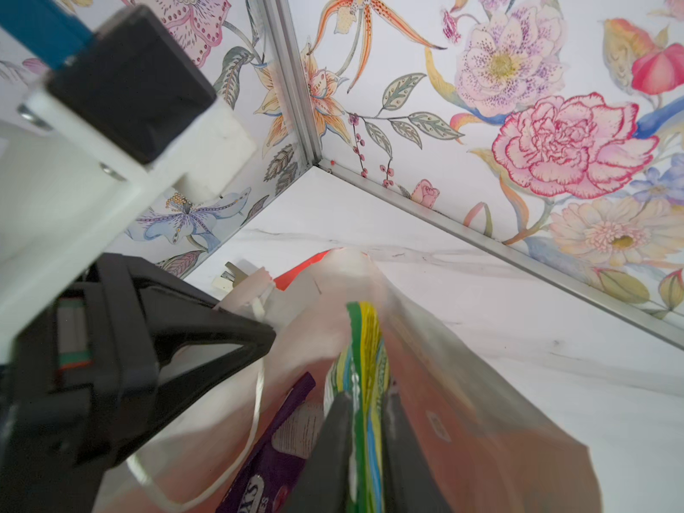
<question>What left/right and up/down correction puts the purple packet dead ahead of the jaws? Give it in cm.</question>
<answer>I'd say 7.7 centimeters left and 16.0 centimeters down.</answer>
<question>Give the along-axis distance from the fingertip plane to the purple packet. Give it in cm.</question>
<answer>The purple packet: 5.6 centimeters.</answer>
